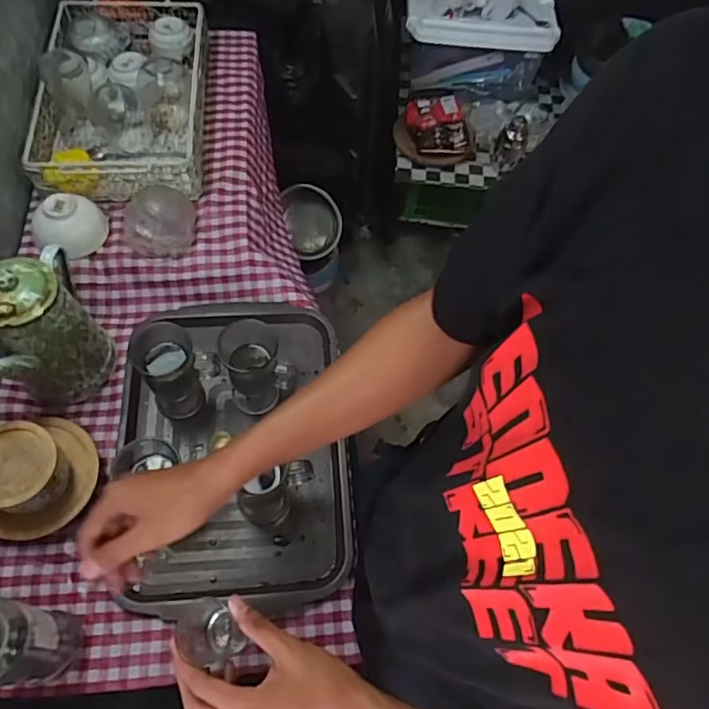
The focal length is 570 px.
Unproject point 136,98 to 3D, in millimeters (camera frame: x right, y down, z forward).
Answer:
(-376, -441, 978)

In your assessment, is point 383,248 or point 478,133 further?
point 383,248

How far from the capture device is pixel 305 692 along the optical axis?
1.377 ft

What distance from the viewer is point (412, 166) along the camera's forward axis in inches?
60.63

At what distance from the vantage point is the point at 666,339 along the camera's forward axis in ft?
0.714

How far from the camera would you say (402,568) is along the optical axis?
41.0 cm

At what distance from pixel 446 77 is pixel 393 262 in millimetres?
583

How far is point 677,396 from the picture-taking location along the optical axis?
21.1cm

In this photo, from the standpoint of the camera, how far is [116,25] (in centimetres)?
105.1

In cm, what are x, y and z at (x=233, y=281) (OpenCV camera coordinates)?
(-19.1, -11.5, 90.2)

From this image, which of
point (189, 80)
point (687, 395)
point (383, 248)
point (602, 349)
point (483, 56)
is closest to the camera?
point (687, 395)

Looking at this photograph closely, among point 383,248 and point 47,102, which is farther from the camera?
point 383,248

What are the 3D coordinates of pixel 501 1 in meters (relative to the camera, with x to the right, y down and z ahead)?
(0.386, -0.932, 1.521)

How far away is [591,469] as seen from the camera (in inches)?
9.71

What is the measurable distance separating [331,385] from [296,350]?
0.402 metres

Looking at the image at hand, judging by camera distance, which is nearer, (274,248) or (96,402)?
(96,402)

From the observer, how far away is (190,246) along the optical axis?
35.92 inches

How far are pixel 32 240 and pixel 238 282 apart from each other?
1.065 ft

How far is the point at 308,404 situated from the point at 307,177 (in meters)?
1.185

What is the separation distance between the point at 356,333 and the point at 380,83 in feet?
2.279

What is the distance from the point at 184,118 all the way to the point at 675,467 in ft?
3.406

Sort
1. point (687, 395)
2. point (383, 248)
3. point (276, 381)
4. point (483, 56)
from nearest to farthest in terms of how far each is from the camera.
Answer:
point (687, 395)
point (276, 381)
point (483, 56)
point (383, 248)

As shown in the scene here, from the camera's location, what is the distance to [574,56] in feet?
5.492
